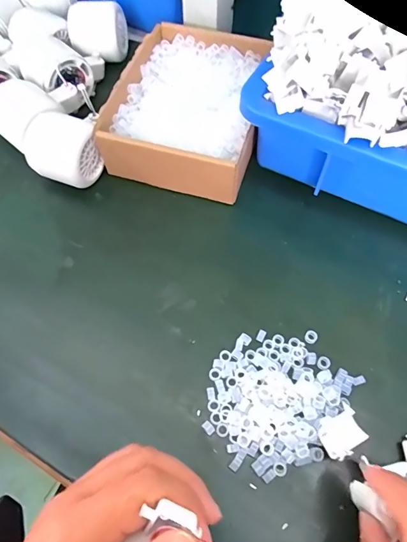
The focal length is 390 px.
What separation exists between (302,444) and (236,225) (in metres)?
0.187

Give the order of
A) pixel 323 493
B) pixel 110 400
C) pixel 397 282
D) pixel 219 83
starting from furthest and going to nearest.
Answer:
pixel 219 83 → pixel 397 282 → pixel 110 400 → pixel 323 493

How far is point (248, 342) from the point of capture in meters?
0.301

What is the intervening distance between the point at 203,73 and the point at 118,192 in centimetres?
15.1

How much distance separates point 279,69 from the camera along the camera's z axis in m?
0.295

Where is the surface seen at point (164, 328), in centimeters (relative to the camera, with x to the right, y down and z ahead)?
(-3.1, 4.6, 31.0)

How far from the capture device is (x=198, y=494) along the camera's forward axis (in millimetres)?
208

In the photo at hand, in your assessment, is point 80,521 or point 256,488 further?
point 256,488

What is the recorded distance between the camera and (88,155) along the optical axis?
0.352m

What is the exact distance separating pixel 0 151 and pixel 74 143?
9.2 centimetres

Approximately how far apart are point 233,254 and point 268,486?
0.584 ft

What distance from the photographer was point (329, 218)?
0.359 meters

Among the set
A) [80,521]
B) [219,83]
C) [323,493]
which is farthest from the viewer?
[219,83]

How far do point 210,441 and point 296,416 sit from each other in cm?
6.1

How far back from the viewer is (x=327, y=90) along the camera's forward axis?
290 mm

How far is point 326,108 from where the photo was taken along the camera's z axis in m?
0.299

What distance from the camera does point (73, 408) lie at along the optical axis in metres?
0.288

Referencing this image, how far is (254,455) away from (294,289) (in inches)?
5.14

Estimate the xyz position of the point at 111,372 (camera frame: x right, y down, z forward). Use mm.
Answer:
(-70, 77, 296)

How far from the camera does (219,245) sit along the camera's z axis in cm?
34.8

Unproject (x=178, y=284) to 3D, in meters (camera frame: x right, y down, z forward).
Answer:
(-0.021, 0.012, 0.333)

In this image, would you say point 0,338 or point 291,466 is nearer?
point 291,466
